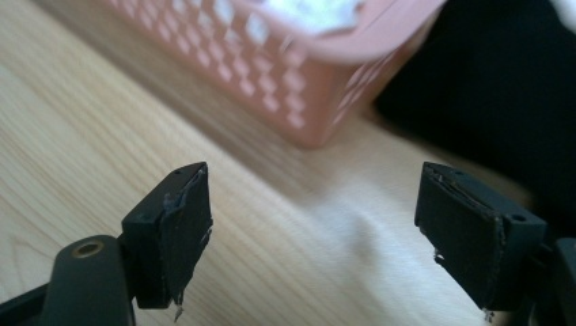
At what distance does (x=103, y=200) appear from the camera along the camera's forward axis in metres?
0.152

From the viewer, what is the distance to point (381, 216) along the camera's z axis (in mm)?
146

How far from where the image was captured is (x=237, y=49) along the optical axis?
12.8 centimetres

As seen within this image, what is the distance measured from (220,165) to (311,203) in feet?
0.170

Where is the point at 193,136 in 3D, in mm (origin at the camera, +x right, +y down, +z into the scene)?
(-51, -15, 163)

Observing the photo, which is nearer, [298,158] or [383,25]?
[383,25]

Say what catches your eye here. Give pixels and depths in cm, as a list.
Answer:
- black cloth (491, 88): 15.5 cm
- basket (306, 69): 10.4 cm

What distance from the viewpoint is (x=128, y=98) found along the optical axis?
0.172m

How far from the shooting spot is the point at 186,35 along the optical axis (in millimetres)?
151

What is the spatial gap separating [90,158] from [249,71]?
0.102m

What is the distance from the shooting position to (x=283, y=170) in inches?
6.11

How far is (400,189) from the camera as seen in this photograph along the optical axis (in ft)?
0.494

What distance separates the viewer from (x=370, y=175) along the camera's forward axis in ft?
0.503

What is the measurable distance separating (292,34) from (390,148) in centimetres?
9.7

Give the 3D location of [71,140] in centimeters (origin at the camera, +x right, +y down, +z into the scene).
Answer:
(-12.1, -1.3, 16.4)

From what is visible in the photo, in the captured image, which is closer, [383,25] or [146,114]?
[383,25]
